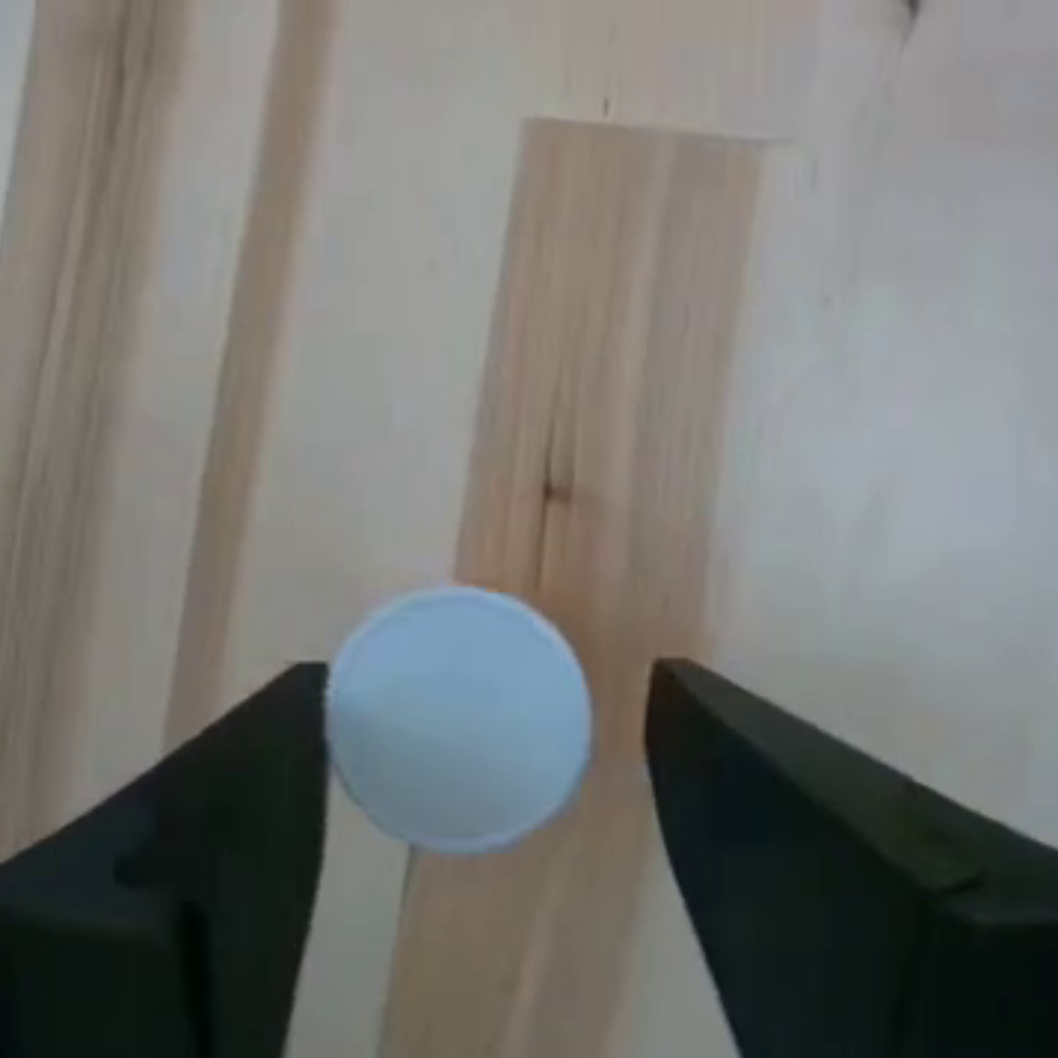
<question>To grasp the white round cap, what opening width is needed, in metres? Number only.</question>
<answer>0.025</answer>
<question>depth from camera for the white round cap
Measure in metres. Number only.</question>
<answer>0.094</answer>
